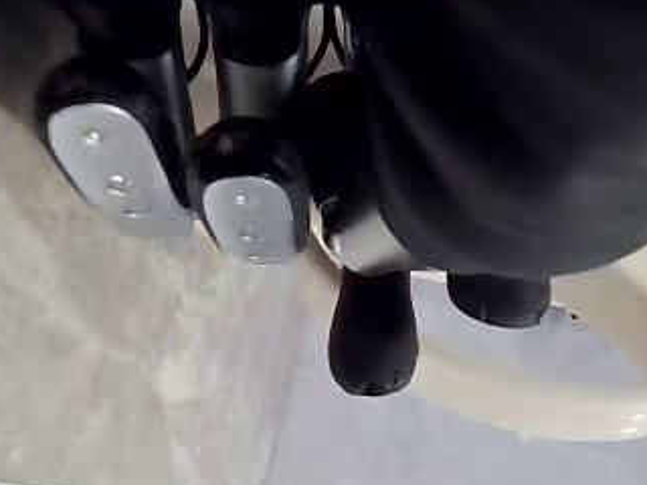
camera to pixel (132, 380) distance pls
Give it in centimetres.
The depth of pixel (132, 380) is 18.3 cm.
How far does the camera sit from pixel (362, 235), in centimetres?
The distance between the lens and pixel (362, 235) is 10.1 cm.
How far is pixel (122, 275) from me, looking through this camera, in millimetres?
Pixel (122, 275) sits 160 mm from the camera.
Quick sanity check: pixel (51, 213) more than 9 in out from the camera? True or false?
false
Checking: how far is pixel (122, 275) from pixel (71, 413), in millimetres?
The real-world distance between pixel (122, 275) and pixel (71, 413) is approximately 37 mm.
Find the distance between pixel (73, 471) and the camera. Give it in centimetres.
The z-distance from the camera to pixel (73, 471) is 16.7 cm.
